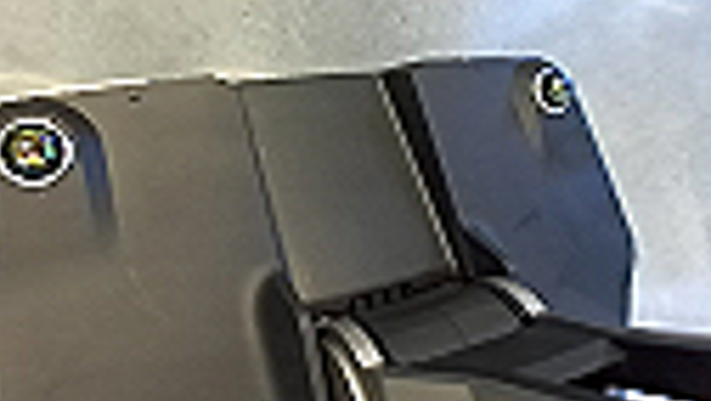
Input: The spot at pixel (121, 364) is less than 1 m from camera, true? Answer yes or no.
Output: Yes
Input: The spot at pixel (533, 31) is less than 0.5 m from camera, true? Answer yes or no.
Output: No
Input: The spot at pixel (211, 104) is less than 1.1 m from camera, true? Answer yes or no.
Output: Yes
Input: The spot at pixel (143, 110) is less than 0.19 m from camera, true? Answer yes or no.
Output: No
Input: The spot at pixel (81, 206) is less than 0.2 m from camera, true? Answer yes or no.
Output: No
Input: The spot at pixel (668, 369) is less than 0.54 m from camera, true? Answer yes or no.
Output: Yes
